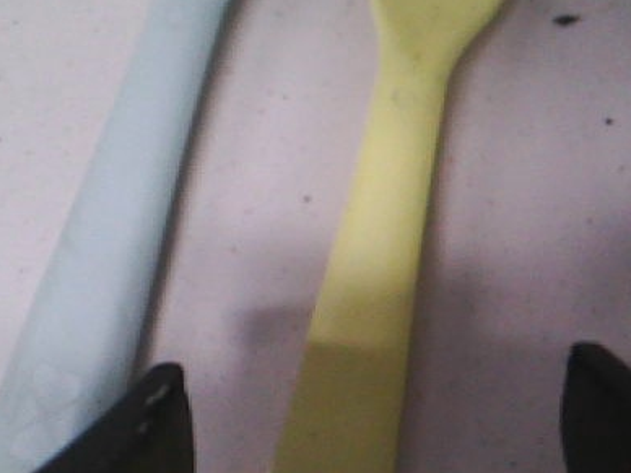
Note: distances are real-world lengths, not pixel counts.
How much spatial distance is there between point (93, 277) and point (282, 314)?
3.3cm

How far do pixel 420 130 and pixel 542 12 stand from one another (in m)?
0.03

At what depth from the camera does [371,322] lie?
13.5 cm

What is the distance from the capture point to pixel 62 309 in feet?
0.47

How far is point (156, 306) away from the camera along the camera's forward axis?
145 millimetres

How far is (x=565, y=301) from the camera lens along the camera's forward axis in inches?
5.51

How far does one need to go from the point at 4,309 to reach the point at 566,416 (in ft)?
0.32

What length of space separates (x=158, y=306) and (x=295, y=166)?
3.5 cm

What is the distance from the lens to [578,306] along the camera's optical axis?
140mm

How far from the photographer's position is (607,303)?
139mm

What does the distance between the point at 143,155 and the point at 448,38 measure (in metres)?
0.06

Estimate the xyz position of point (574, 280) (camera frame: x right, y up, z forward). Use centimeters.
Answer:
(4.6, -0.8, 14.0)

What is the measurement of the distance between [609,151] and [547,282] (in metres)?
0.03

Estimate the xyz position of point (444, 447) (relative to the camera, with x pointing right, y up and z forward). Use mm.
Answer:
(23, -37, 142)

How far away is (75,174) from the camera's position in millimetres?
146

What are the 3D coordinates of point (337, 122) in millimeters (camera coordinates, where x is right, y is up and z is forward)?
(4, 20, 142)

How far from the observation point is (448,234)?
0.463 ft

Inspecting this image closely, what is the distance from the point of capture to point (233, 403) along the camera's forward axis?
14.5cm
